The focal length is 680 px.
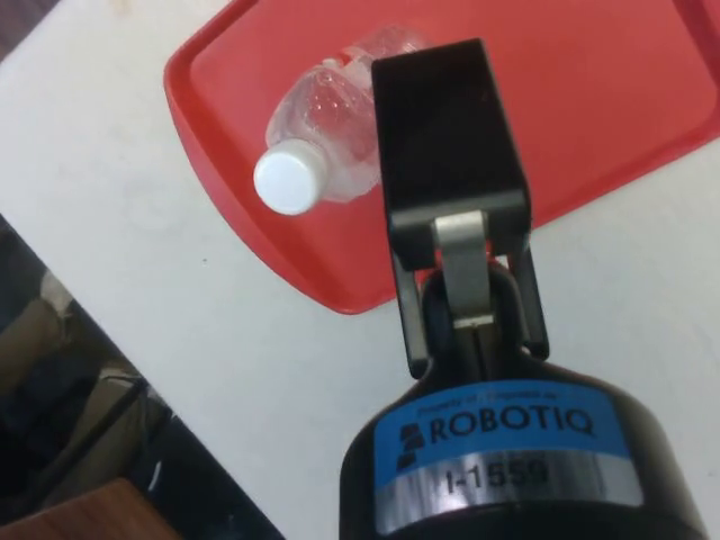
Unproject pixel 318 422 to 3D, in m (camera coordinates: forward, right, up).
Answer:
(0.688, -0.044, -0.141)

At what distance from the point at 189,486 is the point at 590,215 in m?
1.023

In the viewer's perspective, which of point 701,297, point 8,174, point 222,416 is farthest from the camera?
point 222,416

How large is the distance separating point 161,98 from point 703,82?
15.84 inches

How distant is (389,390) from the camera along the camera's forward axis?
2.111ft

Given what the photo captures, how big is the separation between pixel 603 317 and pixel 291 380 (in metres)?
0.297

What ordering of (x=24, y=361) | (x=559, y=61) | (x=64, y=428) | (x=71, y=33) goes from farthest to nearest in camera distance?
(x=64, y=428) > (x=24, y=361) > (x=71, y=33) > (x=559, y=61)

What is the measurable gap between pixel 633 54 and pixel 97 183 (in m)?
0.455

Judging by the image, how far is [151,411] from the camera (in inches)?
56.24

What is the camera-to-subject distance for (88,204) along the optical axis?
0.637 meters

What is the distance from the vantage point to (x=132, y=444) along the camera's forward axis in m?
1.367

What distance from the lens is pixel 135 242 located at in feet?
2.108

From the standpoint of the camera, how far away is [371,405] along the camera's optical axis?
0.658 meters

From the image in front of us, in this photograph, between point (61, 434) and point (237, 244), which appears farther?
point (61, 434)

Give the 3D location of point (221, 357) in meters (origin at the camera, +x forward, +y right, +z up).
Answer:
(0.682, -0.141, -0.075)

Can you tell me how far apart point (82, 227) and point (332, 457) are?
0.334m

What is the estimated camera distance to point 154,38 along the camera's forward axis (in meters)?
0.539

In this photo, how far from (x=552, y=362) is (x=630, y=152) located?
0.190 metres

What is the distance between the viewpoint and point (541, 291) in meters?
0.550

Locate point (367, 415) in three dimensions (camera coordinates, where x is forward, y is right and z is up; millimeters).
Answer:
(666, 5, -130)

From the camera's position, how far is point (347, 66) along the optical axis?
36.7cm

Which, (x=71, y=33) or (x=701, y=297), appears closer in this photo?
(x=701, y=297)

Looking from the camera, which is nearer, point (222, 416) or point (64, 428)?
point (222, 416)
